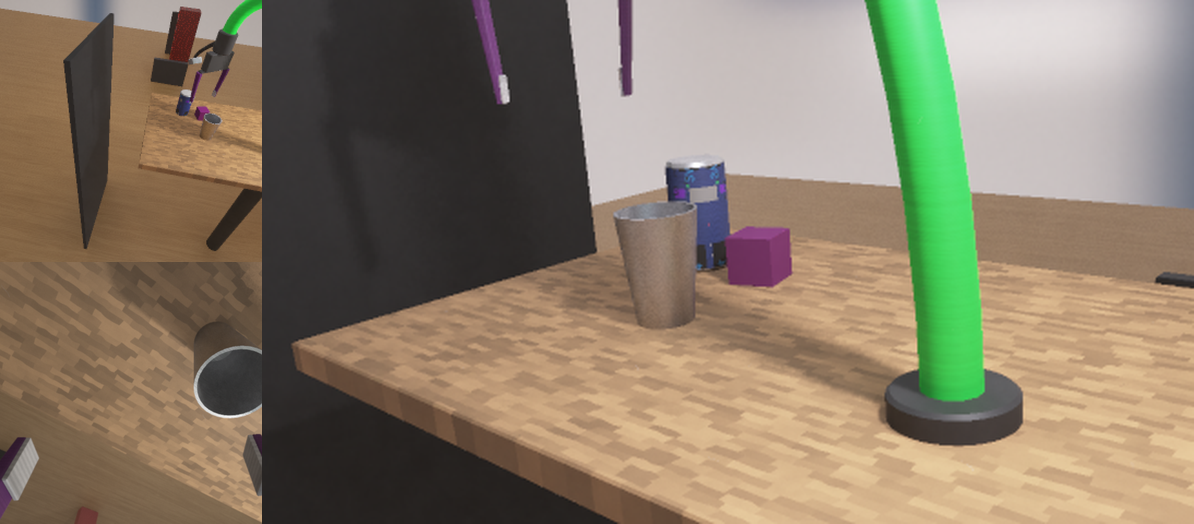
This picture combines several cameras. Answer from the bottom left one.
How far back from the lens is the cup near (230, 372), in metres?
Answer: Approximately 0.292 metres.
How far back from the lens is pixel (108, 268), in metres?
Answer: Approximately 0.283 metres.
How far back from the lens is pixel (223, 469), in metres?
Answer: Approximately 0.436 metres.
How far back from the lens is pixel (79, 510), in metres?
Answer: Approximately 2.092 metres.
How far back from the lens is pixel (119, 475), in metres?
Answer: Approximately 1.860 metres.
